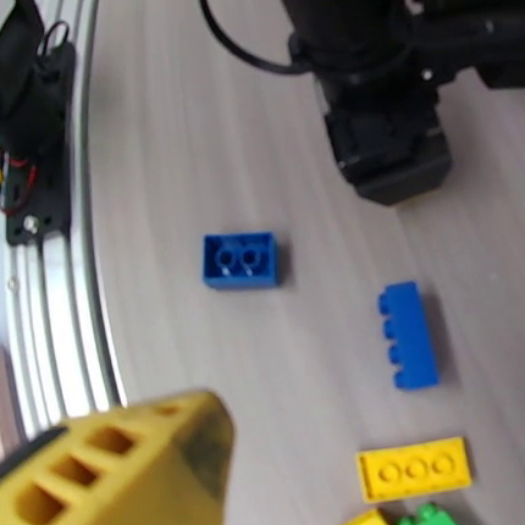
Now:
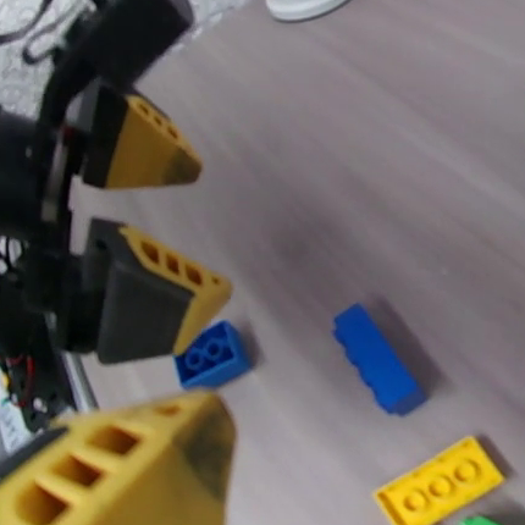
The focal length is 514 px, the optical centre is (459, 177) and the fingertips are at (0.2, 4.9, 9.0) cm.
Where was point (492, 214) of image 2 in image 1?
out of view
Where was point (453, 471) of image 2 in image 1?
[431, 461]
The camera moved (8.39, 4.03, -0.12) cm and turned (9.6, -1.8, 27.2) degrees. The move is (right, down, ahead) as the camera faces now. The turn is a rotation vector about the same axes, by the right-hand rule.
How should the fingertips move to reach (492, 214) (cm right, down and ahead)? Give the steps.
In image 1: out of view, so can't triangulate
Estimated depth ≈ 35.1 cm
Right of the camera = (x − centre x) × depth ÷ focal length = (492 − 459) × 35.1 ÷ 514 = 2.3 cm
Down from the camera = (y − centre y) × depth ÷ focal length = (214 − 177) × 35.1 ÷ 514 = 2.5 cm
Offset = (right, down, depth) − fingertips = (2.3, 2.5, 35.1) − (0.2, 4.9, 9.0) = (2.1, -2.4, 26.1) cm
Between the fingers? no
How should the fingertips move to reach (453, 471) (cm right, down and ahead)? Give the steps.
In image 1: (431, 461)
Lens distortion: too large to triangulate
Estimated depth ≈ 23.6 cm
Right of the camera ≈ -0.3 cm
Down from the camera ≈ 15.5 cm
Offset = (right, down, depth) − fingertips = (-0.3, 15.5, 23.6) − (0.2, 4.9, 9.0) = (-0.5, 10.6, 14.6) cm
Between the fingers? no
